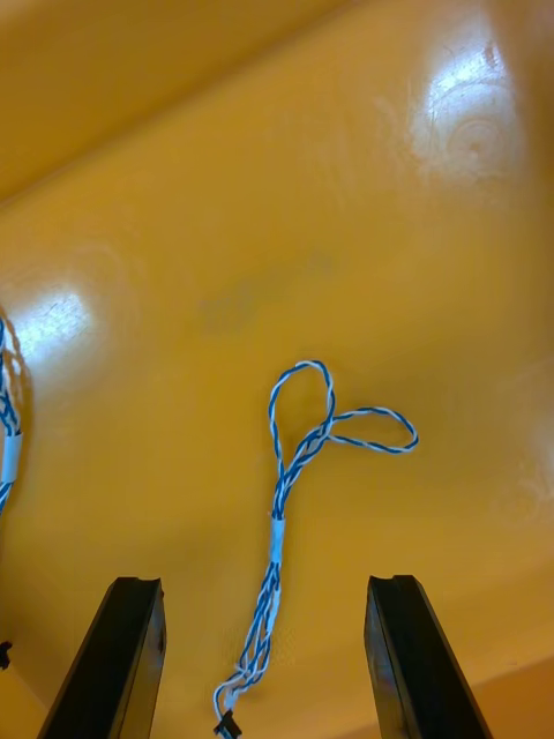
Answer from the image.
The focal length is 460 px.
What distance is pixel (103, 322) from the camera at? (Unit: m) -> Looks like 0.160 m.
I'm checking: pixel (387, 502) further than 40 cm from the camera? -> No
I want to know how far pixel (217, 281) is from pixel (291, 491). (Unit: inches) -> Roughly 3.3 in in a straight line.
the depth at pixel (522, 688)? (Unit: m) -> Somewhere near 0.197 m.
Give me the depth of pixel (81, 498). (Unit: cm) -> The camera is 17.8 cm from pixel (81, 498).
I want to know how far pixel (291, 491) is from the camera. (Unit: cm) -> It's 17.7 cm away.
